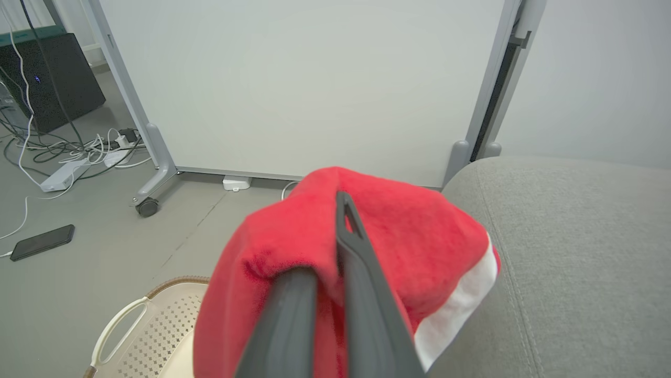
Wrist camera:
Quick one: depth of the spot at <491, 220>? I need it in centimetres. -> Roughly 30.9 cm
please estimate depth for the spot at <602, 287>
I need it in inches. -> Roughly 8.1 in
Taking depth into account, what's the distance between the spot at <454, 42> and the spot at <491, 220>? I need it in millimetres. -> Roughly 423 mm
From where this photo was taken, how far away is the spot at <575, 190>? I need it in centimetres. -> Roughly 31.0 cm
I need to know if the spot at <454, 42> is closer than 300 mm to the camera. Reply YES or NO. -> NO
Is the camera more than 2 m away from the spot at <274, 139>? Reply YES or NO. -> NO
